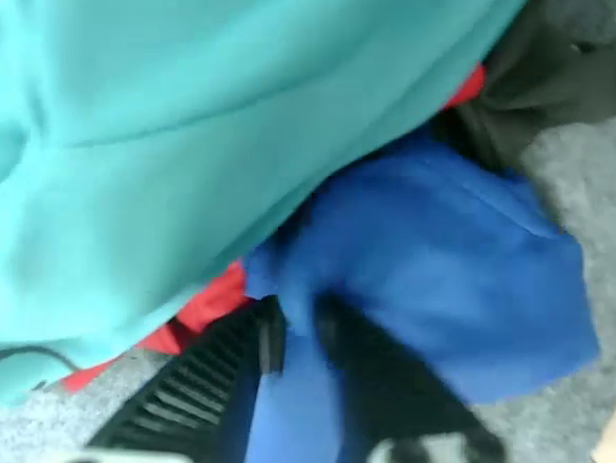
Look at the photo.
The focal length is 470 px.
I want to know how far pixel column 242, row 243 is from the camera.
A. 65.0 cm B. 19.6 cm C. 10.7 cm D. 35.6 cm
C. 10.7 cm
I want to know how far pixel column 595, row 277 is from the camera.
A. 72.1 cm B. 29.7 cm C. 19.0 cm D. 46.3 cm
C. 19.0 cm
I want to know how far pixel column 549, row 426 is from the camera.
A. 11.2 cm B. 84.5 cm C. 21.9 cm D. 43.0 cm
C. 21.9 cm
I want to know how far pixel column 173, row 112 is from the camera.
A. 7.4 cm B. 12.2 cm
A. 7.4 cm
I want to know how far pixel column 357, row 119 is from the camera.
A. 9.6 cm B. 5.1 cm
A. 9.6 cm
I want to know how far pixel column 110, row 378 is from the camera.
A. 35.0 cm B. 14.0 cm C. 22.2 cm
C. 22.2 cm
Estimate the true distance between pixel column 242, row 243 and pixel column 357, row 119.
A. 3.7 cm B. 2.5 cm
A. 3.7 cm
